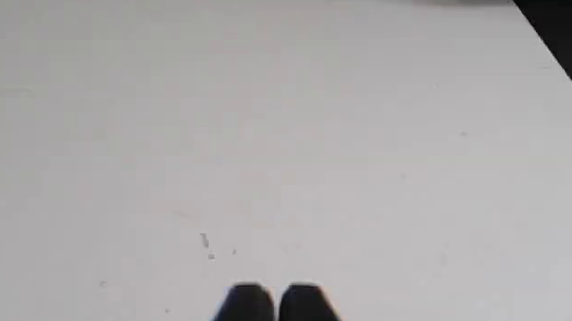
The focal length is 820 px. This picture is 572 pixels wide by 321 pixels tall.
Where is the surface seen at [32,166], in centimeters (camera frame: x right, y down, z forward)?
(-14.1, 0.3, 45.7)

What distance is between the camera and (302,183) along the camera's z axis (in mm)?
454

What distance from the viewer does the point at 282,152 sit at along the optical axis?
0.479 metres

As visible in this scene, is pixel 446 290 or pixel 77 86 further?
pixel 77 86

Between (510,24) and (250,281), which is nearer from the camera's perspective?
(250,281)

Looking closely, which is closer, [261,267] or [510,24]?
[261,267]

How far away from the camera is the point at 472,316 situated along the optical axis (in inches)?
14.76

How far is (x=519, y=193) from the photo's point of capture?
1.500ft

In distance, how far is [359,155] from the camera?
0.481m

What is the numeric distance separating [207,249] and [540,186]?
192 mm

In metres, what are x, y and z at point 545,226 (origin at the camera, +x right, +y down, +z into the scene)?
(0.135, 0.034, 0.433)

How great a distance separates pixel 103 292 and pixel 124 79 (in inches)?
8.13

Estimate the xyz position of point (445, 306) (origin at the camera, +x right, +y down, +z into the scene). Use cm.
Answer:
(7.3, 6.7, 38.0)

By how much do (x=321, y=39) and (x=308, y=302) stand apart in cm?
51.3

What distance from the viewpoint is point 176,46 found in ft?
1.930

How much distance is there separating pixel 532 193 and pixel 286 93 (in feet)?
0.557

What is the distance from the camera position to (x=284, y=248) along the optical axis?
0.409 meters

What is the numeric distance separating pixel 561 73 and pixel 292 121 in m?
0.203

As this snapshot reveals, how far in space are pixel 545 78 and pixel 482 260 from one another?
212 mm

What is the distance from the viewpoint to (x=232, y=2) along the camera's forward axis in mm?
662

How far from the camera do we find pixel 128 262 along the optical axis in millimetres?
394
